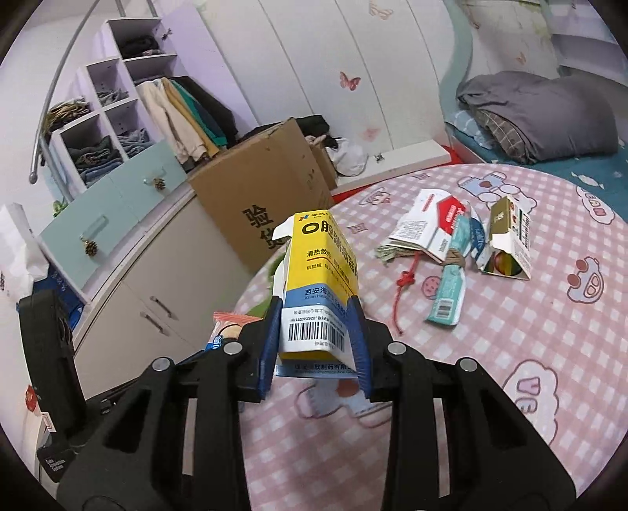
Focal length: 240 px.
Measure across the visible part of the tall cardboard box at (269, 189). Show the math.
Actual size: about 52.7 cm
Edge pixels: (218, 226), (314, 158)
Apparent size = sqrt((314 - 218)^2 + (226 - 158)^2) = 118 px
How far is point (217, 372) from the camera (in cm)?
6.4
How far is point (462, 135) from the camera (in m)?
1.068
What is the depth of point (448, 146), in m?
1.290
